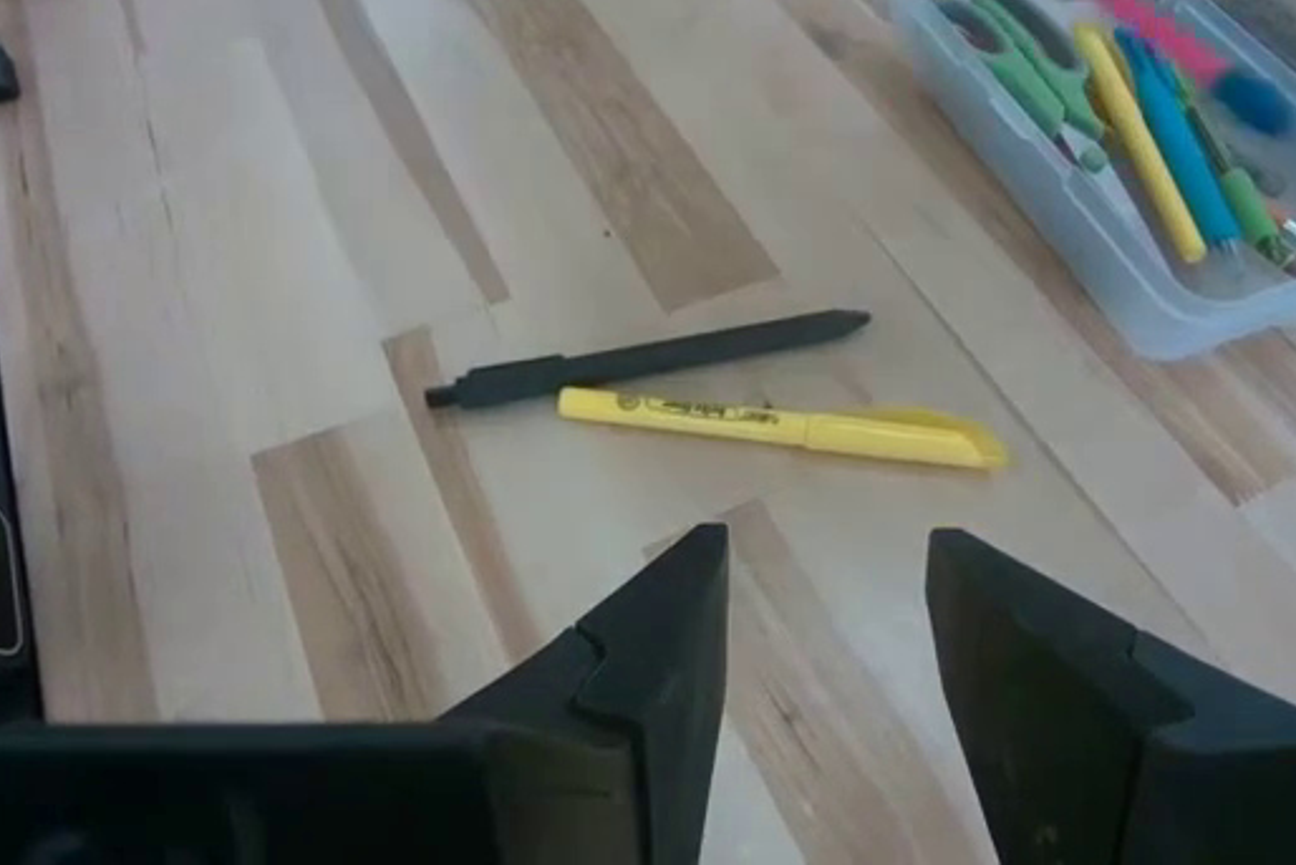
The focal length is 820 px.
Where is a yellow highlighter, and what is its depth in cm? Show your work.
Pixel: (898, 435)
Edges: (561, 400), (1002, 444)
Span in pixels = √((1002 − 561)² + (444 − 400)²) = 443 px
Physical span ≈ 13.8 cm
Depth = focal length × physical span / span in pixels = 820 × 13.8 / 443 = 25.5 cm
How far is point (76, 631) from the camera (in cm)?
20.0
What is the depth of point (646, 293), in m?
0.282
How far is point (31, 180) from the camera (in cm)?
27.5
